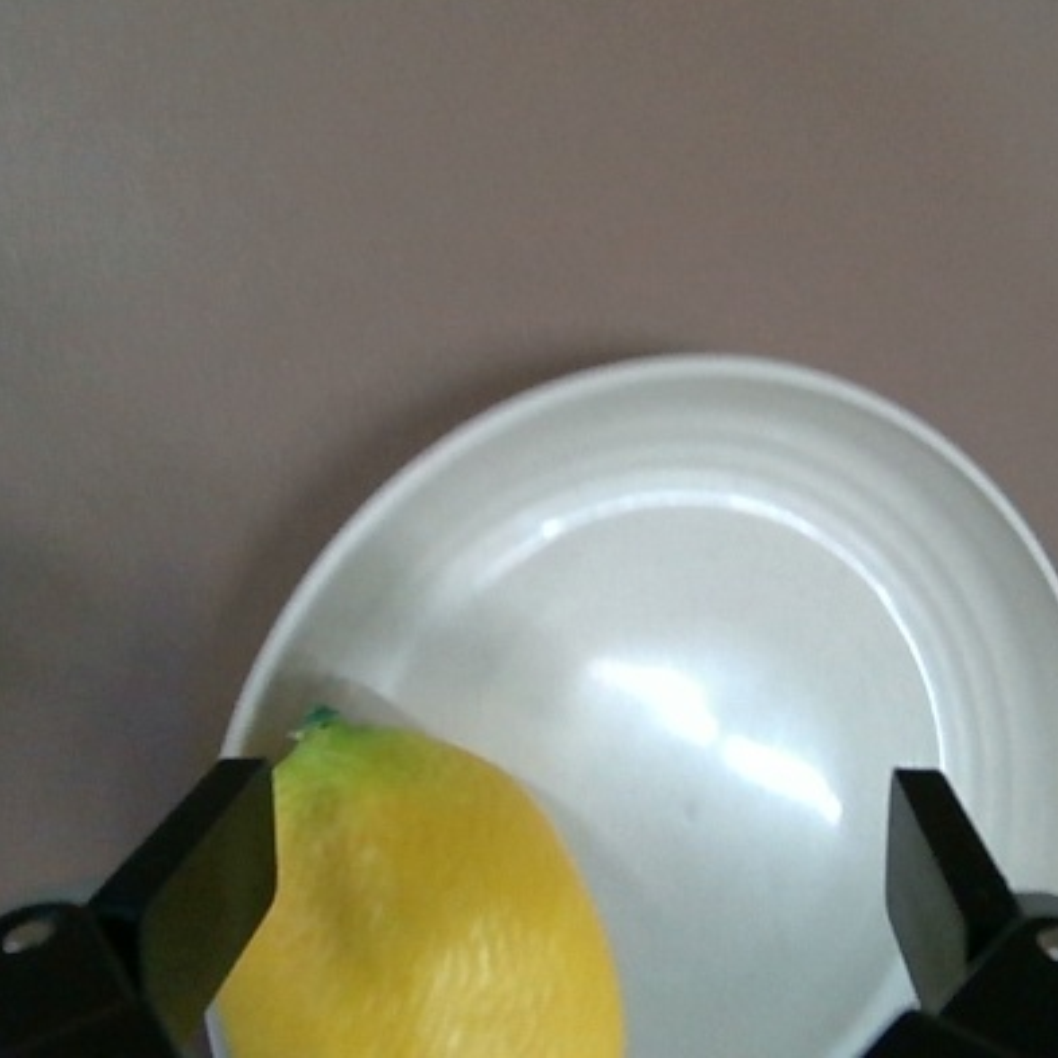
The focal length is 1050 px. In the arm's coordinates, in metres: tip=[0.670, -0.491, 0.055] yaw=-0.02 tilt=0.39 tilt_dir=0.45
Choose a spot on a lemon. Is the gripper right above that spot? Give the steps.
Lemon: pixel (413, 900)
Where the gripper would land: (513, 752)
Offset right in the picture ≈ -0.026 m
Offset up in the picture ≈ -0.011 m
Picture right, in the arm's axes = (cos(yaw), sin(yaw)) = (cos(-0.02), sin(-0.02)) = (1.000, -0.020)
Picture up, in the arm's axes = (-sin(yaw), cos(yaw)) = (0.020, 1.000)
Move = offset right * picture right + offset up * picture up = -0.026 * (1.000, -0.020) + (-0.011) * (0.020, 1.000) = (-0.026, -0.010) m
Target = tip + move = (0.670, -0.491) + (-0.026, -0.010) = (0.644, -0.501) m
Distance to move = sqrt((-0.026)^2 + (-0.010)^2) = 0.028 m
Lined up (within 0.02 m)? 0.028 >= 0.02, so no
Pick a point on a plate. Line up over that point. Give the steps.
Plate: pixel (722, 547)
Where the gripper would land: (513, 752)
Offset right in the picture ≈ 0.048 m
Offset up in the picture ≈ 0.040 m
Picture right, in the arm's axes = (cos(yaw), sin(yaw)) = (cos(-0.02), sin(-0.02)) = (1.000, -0.020)
Picture up, in the arm's axes = (-sin(yaw), cos(yaw)) = (0.020, 1.000)
Move = offset right * picture right + offset up * picture up = 0.048 * (1.000, -0.020) + 0.040 * (0.020, 1.000) = (0.049, 0.039) m
Target = tip + move = (0.670, -0.491) + (0.049, 0.039) = (0.719, -0.452) m
Distance to move = sqrt(0.049^2 + 0.039^2) = 0.063 m
Lined up to begin with (within 0.02 m)? 0.063 >= 0.02, so no
